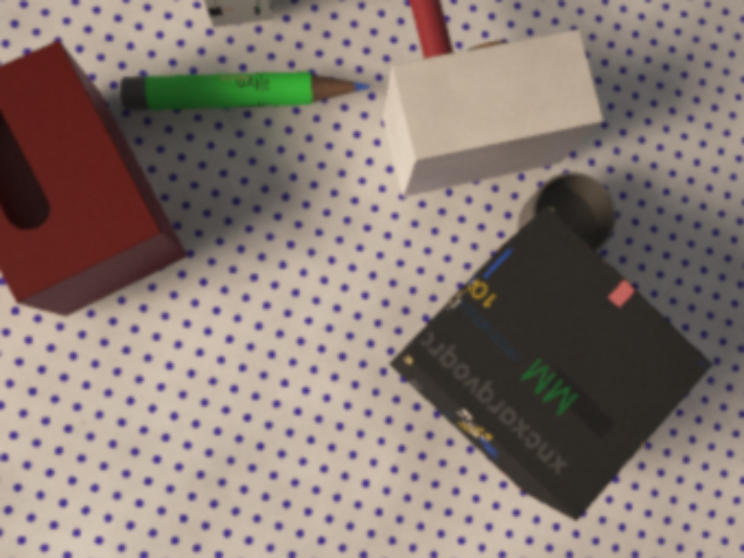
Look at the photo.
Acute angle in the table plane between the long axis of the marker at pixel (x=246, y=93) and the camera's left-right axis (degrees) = 4
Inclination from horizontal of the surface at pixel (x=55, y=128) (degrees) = 0
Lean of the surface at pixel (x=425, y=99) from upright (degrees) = 90
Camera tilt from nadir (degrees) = 8
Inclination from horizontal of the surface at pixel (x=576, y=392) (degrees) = 0
